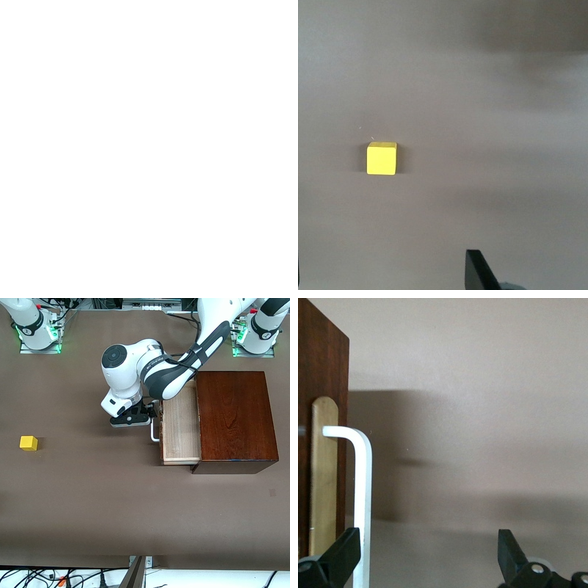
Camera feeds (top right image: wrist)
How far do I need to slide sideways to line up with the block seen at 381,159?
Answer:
Approximately 0.9 inches to the left.
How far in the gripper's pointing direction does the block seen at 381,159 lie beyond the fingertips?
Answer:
That'd be 13.1 inches.
